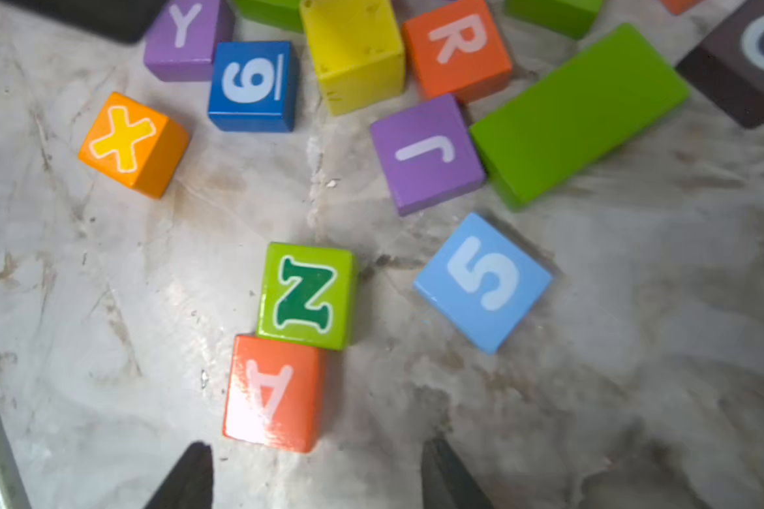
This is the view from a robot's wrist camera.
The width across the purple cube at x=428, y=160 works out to 1.1 in.
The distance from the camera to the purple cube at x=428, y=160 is 5.6 in.
